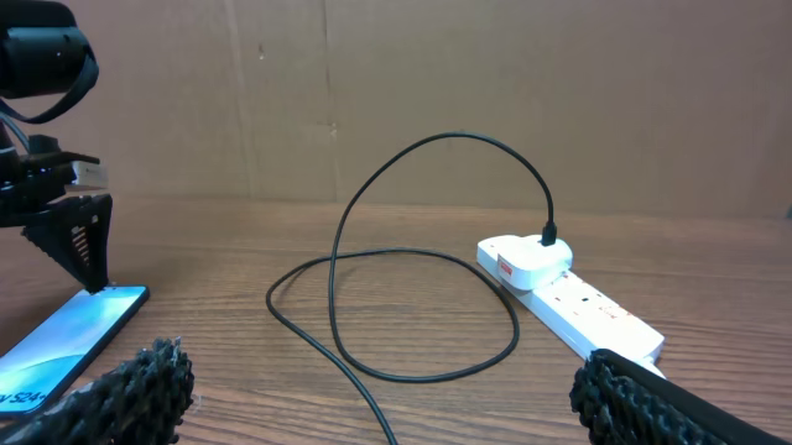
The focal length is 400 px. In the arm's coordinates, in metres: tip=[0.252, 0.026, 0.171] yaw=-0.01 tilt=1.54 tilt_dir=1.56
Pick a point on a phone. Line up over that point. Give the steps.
Phone: pixel (51, 357)
Where the gripper would land: below the image
Gap right in the image ≈ -0.293 m
Gap up in the image ≈ 0.177 m
Image right, in the arm's axes = (cos(yaw), sin(yaw)) = (cos(-0.01), sin(-0.01)) = (1.000, -0.010)
Image up, in the arm's axes = (-sin(yaw), cos(yaw)) = (0.010, 1.000)
Move = gap right * image right + gap up * image up = -0.293 * (1.000, -0.010) + 0.177 * (0.010, 1.000) = (-0.291, 0.180) m
New position = tip + move = (0.252, 0.026) + (-0.291, 0.180) = (-0.039, 0.206) m
Distance to move = sqrt((-0.291)^2 + 0.180^2) = 0.342 m
Lined up before the move (within 0.02 m)? 0.342 >= 0.02, so no
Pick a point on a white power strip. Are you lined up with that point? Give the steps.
White power strip: pixel (529, 266)
Where the gripper would land: below the image
Gap right in the image ≈ 0.125 m
Gap up in the image ≈ 0.250 m
Image right, in the arm's axes = (cos(yaw), sin(yaw)) = (cos(-0.01), sin(-0.01)) = (1.000, -0.010)
Image up, in the arm's axes = (-sin(yaw), cos(yaw)) = (0.010, 1.000)
Move = gap right * image right + gap up * image up = 0.125 * (1.000, -0.010) + 0.250 * (0.010, 1.000) = (0.128, 0.249) m
New position = tip + move = (0.252, 0.026) + (0.128, 0.249) = (0.380, 0.275) m
Distance to move = sqrt(0.128^2 + 0.249^2) = 0.280 m
Lined up (within 0.02 m)? 0.280 >= 0.02, so no
